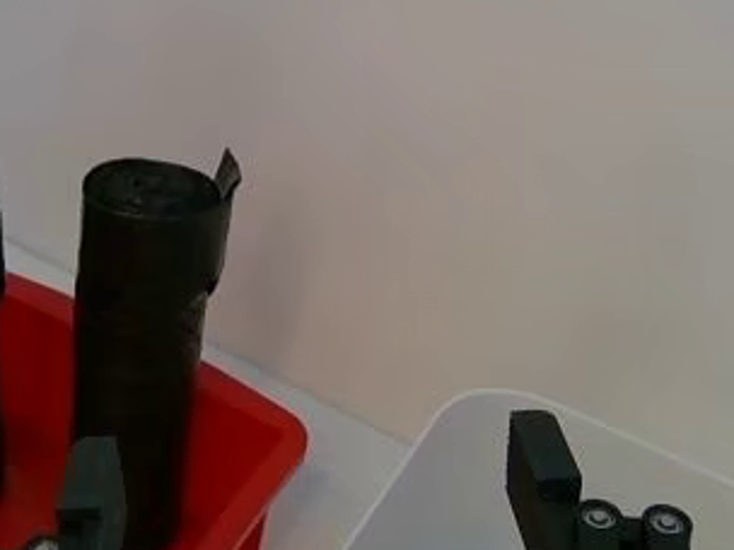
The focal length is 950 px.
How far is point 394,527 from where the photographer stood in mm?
316

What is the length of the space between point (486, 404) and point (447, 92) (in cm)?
11.9

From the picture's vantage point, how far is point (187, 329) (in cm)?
32.2

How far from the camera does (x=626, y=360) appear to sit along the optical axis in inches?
15.52

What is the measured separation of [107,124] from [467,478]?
0.240 meters

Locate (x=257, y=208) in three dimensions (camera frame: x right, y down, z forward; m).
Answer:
(-0.051, -0.031, 0.438)

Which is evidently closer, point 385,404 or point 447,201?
point 447,201

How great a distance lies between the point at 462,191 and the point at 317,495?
0.497ft

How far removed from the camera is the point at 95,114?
0.453m

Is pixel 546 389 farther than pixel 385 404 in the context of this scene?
No

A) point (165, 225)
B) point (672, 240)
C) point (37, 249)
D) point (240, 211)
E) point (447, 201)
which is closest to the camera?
point (165, 225)

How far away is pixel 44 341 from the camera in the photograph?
0.400 m

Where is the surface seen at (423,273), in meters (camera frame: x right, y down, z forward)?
(0.024, -0.001, 0.416)

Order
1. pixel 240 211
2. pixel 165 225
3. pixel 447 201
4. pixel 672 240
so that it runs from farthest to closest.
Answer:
pixel 240 211
pixel 447 201
pixel 672 240
pixel 165 225

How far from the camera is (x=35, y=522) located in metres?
0.385

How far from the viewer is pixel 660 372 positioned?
1.279 ft

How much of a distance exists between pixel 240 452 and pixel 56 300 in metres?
0.105

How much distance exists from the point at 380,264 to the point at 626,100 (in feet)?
0.435

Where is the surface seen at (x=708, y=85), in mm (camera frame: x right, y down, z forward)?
(115, -65, 325)

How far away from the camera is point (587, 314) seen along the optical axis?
391 millimetres

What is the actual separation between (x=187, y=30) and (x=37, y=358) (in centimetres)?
15.6

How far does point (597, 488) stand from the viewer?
0.340m

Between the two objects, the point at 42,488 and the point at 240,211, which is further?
the point at 240,211
